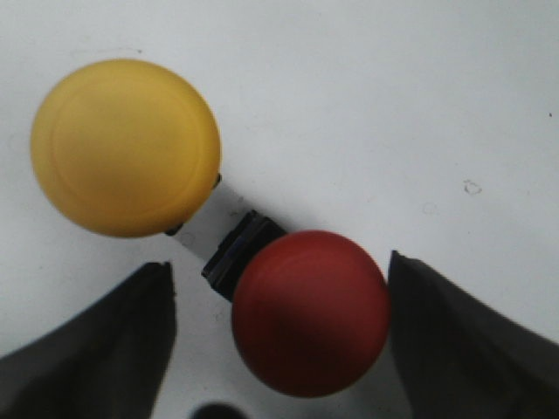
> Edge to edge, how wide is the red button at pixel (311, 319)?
Roughly 3.7 cm.
